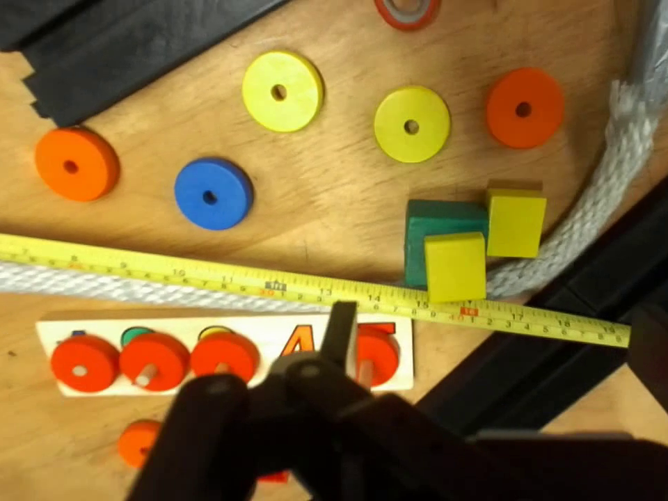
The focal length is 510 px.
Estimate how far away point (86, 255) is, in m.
0.26
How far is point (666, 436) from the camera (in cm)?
33.4
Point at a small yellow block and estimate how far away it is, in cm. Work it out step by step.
Location: (456, 268)
Edge pixels: (453, 234), (458, 301)
Size in pixels = √((458 − 453)² + (301 − 234)²) = 67 px
Actual size ≈ 3.3 cm
Distance = focal length × actual size / size in pixels = 510 × 3.3 / 67 = 25.1 cm
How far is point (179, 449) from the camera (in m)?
0.09
